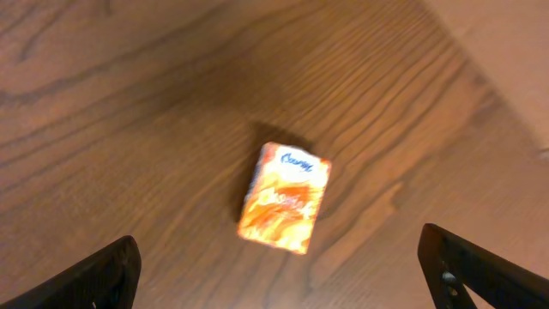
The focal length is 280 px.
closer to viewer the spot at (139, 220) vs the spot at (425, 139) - The spot at (139, 220).
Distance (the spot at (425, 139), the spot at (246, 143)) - 176mm.
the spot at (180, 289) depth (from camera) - 213mm.
